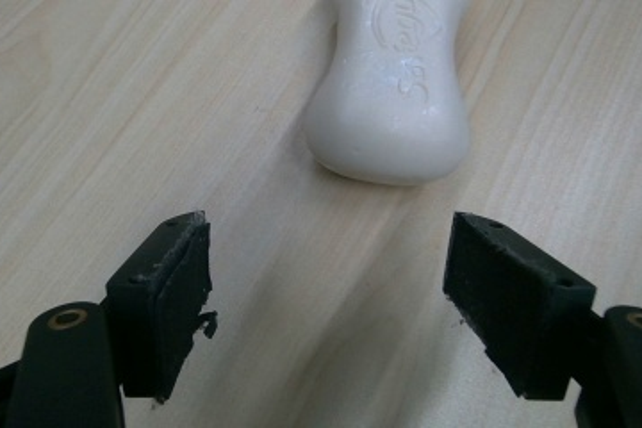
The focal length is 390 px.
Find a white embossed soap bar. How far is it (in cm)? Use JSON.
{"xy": [387, 129], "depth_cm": 11.3}
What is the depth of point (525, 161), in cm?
14.0
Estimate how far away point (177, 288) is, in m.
0.08
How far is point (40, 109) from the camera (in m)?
0.16
